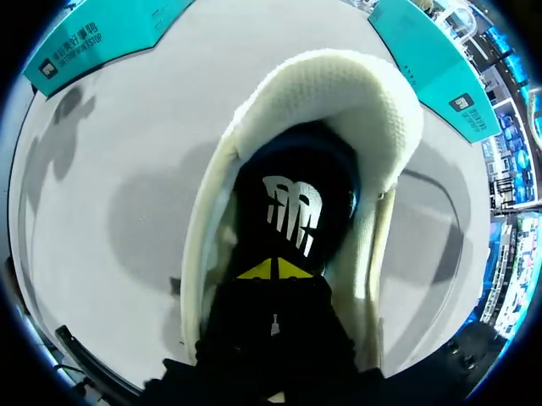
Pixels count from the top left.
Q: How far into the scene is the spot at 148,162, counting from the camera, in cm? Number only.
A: 13.0
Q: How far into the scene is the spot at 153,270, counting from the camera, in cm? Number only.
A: 12.0
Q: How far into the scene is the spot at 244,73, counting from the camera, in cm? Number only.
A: 15.5
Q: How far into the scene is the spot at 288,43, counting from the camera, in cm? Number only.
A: 17.2
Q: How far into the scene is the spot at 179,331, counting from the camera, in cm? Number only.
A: 11.5
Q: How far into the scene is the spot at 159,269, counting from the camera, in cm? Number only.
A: 12.1
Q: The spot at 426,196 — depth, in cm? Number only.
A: 18.4
